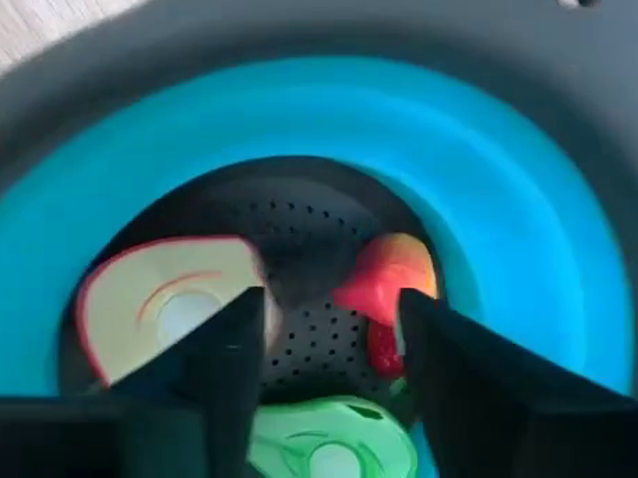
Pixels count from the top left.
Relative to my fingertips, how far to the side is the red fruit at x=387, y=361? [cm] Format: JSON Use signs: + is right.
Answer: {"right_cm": 2.7}
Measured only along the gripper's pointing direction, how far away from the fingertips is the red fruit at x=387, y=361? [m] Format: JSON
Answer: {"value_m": 0.047}
